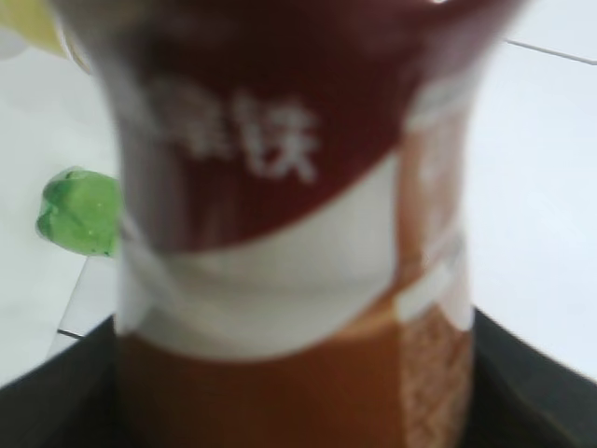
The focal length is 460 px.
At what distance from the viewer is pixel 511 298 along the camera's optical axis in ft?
1.38

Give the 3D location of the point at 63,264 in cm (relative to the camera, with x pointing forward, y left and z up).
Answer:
(38.2, 19.6, -4.8)

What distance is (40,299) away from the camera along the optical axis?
14.85 inches

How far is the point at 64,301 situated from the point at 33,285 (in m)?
0.03

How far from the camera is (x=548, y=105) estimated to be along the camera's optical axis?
0.44 meters

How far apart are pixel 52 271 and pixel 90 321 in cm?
5.2

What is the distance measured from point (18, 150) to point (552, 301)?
44.5 cm

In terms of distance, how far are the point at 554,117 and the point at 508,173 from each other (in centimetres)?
6.8

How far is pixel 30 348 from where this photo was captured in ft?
1.23

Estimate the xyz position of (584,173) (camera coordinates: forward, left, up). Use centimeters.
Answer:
(41.8, -25.7, 3.1)

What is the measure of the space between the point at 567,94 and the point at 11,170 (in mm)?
471

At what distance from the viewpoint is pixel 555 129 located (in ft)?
1.43

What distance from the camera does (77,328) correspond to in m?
0.38

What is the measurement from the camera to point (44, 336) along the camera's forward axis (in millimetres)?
382

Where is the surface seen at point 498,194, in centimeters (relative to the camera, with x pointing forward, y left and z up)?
(43.5, -18.7, 1.2)

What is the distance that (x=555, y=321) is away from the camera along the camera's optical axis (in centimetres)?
41.1

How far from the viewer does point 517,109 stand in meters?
0.44

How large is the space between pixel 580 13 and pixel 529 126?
11.6 cm
